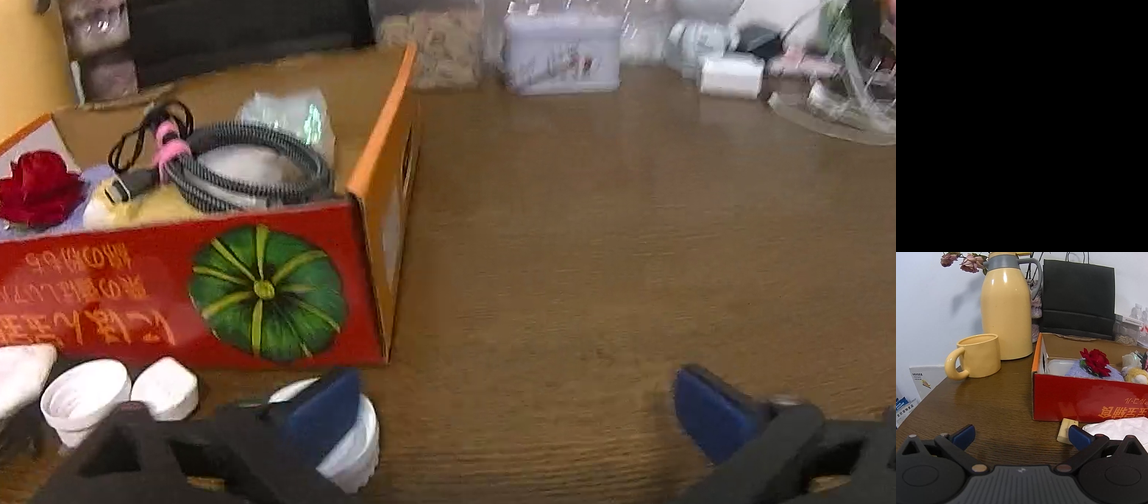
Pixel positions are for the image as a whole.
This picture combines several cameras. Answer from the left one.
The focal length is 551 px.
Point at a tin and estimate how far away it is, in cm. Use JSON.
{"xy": [562, 50], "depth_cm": 47.3}
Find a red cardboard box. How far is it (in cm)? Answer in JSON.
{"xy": [155, 290], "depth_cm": 16.8}
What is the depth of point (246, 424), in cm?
8.0
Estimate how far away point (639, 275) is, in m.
0.247
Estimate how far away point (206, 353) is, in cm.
18.7
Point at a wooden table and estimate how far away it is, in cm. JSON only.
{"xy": [632, 261], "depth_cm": 25.7}
